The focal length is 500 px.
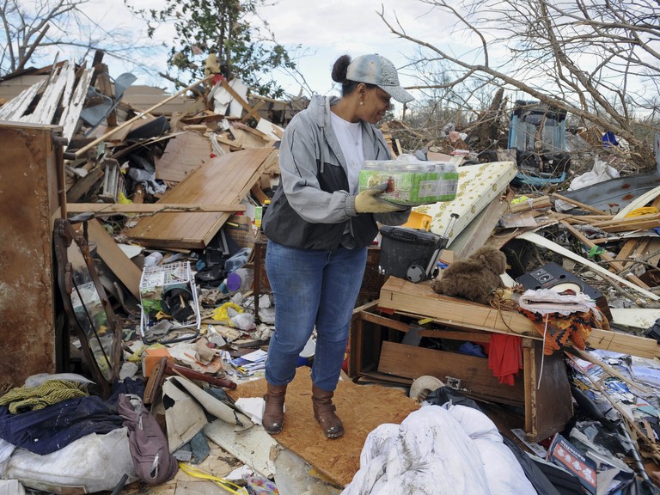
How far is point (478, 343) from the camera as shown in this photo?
3318mm

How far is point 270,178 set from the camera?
735cm

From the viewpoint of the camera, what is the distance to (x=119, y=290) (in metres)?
4.81

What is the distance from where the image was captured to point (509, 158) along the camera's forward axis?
8.65 meters

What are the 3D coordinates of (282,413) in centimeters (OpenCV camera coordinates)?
(-25, 86, 260)

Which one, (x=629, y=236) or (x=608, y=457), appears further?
(x=629, y=236)

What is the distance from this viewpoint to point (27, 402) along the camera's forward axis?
224 centimetres

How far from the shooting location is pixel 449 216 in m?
4.68

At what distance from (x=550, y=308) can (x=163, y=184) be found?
19.1 feet

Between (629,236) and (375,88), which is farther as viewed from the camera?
(629,236)

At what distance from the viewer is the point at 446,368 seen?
10.4ft

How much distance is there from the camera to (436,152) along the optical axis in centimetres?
925

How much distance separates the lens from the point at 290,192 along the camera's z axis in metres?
2.02

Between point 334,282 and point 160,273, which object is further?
point 160,273

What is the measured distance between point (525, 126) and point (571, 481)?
8.23 metres

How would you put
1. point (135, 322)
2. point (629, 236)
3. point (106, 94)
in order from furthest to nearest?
point (106, 94) → point (629, 236) → point (135, 322)

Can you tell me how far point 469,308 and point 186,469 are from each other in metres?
1.78

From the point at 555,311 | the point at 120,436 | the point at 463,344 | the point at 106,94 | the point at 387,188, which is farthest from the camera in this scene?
the point at 106,94

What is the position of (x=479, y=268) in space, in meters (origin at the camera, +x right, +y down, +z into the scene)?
(0.95, 0.13, 3.20)

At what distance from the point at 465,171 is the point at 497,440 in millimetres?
4046

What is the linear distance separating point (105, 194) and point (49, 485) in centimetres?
478

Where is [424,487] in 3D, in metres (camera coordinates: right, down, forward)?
(0.28, 0.71, 1.50)

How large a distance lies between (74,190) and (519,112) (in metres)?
7.43
